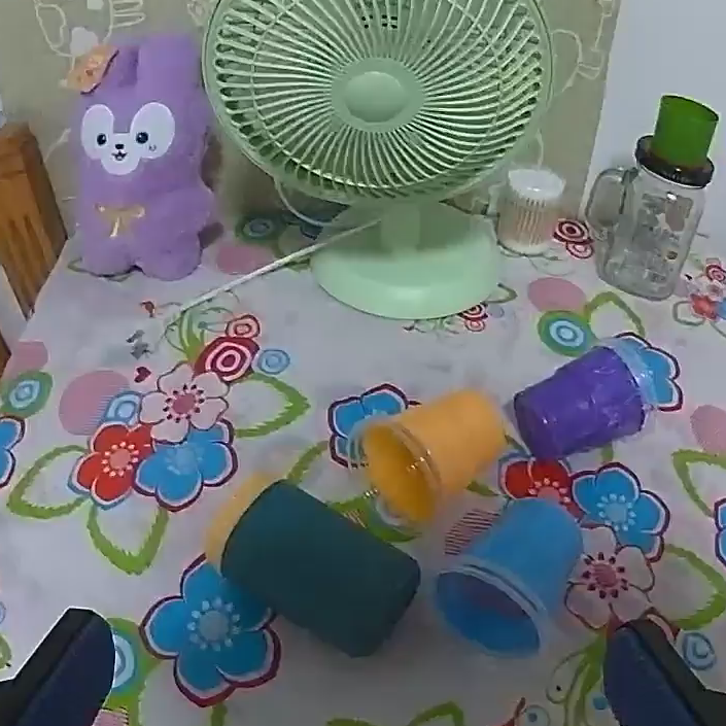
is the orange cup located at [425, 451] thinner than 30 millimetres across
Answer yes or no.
no
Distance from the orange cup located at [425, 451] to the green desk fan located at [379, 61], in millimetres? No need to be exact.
about 227 millimetres
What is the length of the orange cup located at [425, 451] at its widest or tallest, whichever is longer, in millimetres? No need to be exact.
about 92 millimetres
